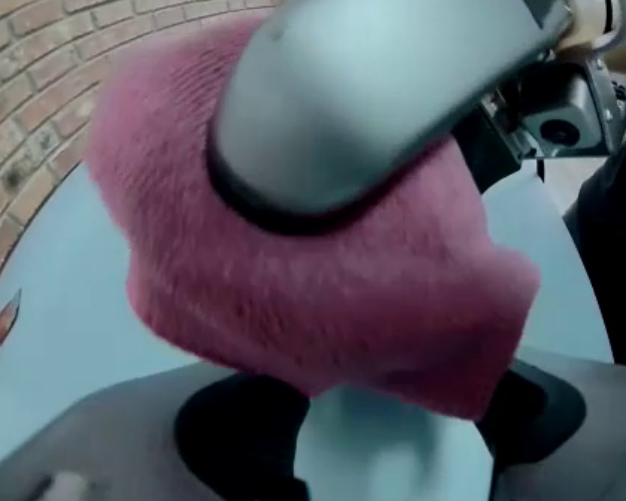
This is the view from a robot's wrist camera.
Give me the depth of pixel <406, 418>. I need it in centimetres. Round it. 10 cm
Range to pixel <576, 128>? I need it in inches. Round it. 2 in
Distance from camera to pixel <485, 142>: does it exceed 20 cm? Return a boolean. False
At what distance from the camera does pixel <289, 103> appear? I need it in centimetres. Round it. 3 cm
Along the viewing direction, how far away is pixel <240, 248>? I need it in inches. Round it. 2 in
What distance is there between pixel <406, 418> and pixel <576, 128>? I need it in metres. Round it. 0.18 m
